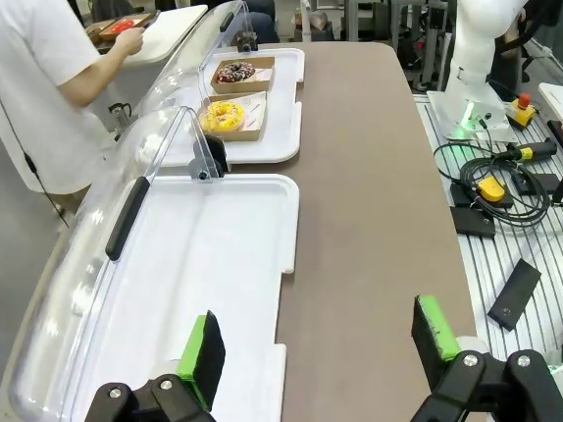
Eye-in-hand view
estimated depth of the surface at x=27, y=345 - 25.4 centimeters.
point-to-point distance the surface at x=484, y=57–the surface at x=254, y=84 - 56.6 centimeters.
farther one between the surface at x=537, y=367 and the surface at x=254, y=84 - The surface at x=254, y=84.
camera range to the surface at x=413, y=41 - 244.2 centimeters.
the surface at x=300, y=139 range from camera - 66.6 centimeters.
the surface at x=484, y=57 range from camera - 71.5 centimeters.
